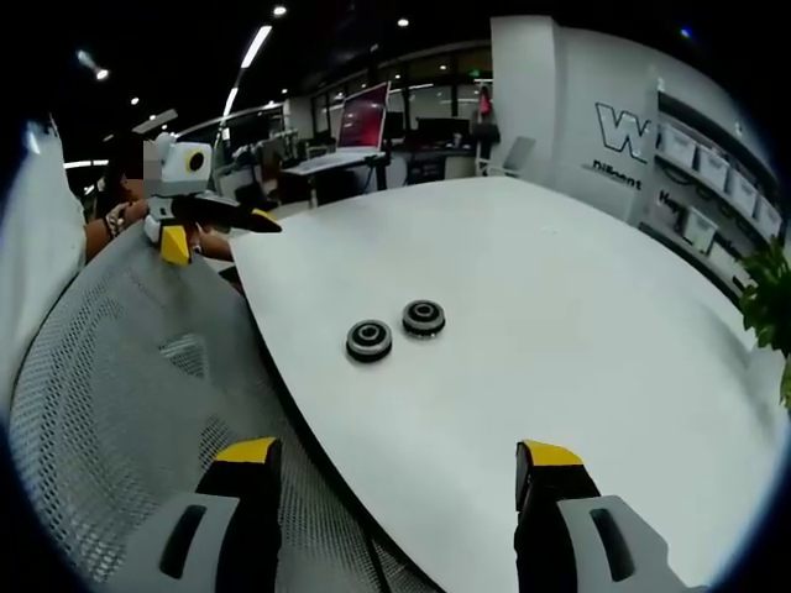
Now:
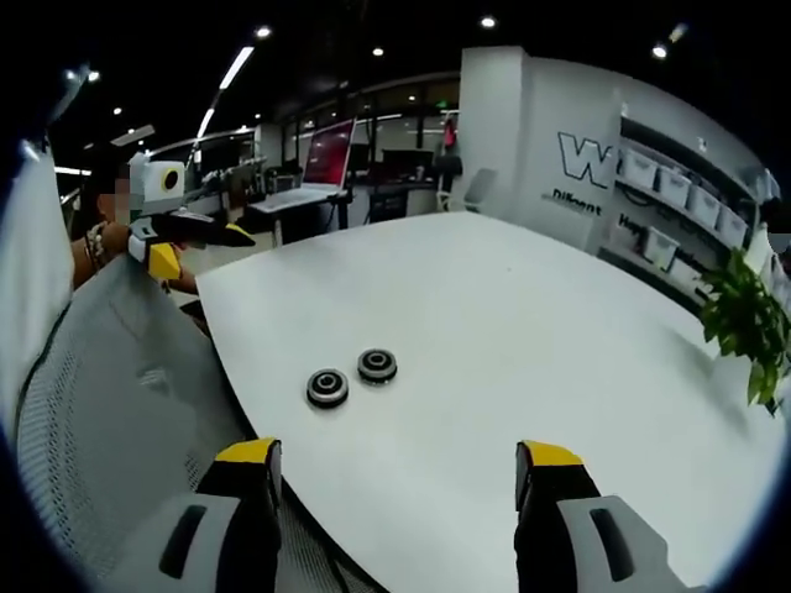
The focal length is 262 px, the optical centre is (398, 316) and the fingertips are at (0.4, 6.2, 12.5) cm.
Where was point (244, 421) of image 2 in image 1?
[277, 379]
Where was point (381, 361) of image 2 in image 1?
[428, 312]
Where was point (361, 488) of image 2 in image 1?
[402, 452]
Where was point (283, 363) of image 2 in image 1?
[321, 319]
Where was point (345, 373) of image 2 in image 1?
[388, 324]
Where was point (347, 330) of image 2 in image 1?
[390, 283]
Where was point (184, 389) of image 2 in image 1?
[216, 352]
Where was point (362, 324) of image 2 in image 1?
[406, 277]
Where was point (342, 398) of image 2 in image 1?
[385, 350]
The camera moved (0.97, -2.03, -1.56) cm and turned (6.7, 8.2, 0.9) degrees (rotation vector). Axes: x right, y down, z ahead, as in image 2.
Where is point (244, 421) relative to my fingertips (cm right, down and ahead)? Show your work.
Same point in image 1: (277, 379)
Lens distortion: too large to triangulate
Depth by eye ≈ 23.9 cm
Right of the camera ≈ -17.3 cm
Down from the camera ≈ 11.9 cm
From the fingertips = (right, down, depth) − fingertips = (-17.3, 11.9, 23.9) − (0.4, 6.2, 12.5) = (-17.7, 5.7, 11.4) cm
Would the fingertips close on that exact spot? no
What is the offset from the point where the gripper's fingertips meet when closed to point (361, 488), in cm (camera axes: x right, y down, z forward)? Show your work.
Same point in image 1: (402, 452)
Lens distortion: too large to triangulate
Depth by eye ≈ 18.0 cm
Right of the camera ≈ -3.1 cm
Down from the camera ≈ 14.2 cm
From the fingertips = (right, down, depth) − fingertips = (-3.1, 14.2, 18.0) − (0.4, 6.2, 12.5) = (-3.5, 8.0, 5.5) cm
Would the fingertips close on that exact spot? no
